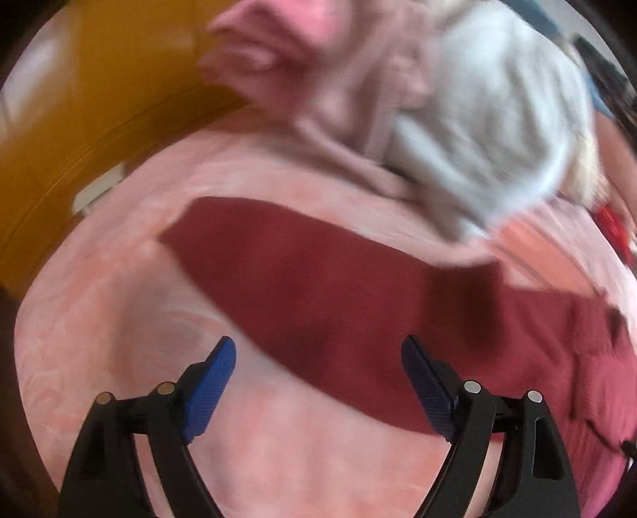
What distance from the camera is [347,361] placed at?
0.507 ft

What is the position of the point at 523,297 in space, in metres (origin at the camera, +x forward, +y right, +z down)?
(0.187, 0.214, 0.028)

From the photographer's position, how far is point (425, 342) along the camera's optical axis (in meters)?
0.162

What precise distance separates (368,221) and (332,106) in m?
0.131

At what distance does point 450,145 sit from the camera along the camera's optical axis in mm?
214

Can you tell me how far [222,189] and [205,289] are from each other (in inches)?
5.40

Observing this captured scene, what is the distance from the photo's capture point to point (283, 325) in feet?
0.561

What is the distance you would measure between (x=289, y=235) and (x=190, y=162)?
238 mm

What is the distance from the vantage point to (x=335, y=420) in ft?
0.453

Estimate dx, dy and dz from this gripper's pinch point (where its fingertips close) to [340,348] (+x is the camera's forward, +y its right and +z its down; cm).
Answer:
(2.9, 1.6, 1.9)

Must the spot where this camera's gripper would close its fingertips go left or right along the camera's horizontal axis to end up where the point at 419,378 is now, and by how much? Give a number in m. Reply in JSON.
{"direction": "right", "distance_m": 0.043}

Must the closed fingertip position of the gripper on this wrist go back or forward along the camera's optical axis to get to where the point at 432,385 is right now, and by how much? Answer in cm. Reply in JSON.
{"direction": "back", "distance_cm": 5.3}

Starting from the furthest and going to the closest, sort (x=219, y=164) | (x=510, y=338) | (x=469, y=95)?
(x=219, y=164), (x=469, y=95), (x=510, y=338)

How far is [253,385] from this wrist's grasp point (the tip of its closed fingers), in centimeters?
6.4

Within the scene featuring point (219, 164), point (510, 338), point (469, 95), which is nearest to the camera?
point (510, 338)

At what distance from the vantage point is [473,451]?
40 mm

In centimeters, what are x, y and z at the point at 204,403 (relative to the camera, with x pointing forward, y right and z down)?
(7.4, -4.2, 4.9)

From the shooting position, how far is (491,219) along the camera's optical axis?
201mm

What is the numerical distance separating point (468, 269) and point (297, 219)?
0.169m

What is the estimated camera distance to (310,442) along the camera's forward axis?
0.129 metres

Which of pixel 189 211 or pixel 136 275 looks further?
pixel 189 211

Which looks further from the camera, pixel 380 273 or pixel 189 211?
pixel 189 211

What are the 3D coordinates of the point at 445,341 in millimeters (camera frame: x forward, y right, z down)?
(159, 95, 53)

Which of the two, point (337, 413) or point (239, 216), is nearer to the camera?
point (337, 413)

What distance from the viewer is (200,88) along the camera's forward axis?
1.075 m

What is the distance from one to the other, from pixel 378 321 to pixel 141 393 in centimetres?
19.2

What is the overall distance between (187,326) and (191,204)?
0.483 feet
